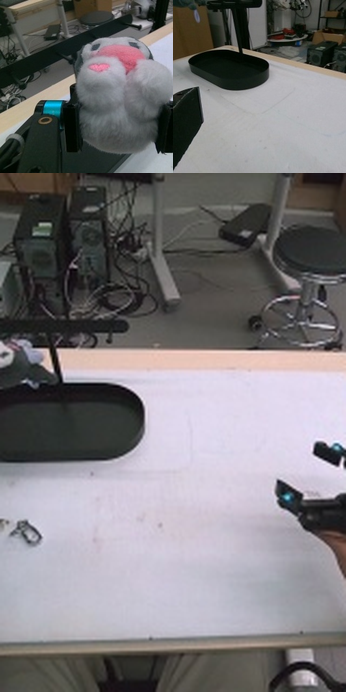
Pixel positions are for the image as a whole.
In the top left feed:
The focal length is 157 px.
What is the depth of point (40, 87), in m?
1.447
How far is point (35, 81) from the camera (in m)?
1.521
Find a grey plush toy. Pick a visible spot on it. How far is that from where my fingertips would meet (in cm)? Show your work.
Where the fingertips would meet: pixel (112, 96), depth ≈ 11.4 cm
Grey plush toy: pixel (123, 95), depth ≈ 6.9 cm
Forward = object depth - fingertip depth = 6.9 - 11.4 = -4.5 cm
Right of the fingertips ≈ 0.1 cm
Down from the fingertips ≈ -0.3 cm
Total distance = √(forward² + right² + down²) = √((-4.5)² + 0.1² + (-0.3)²) = 4.5 cm
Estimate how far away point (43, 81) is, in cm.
150.6
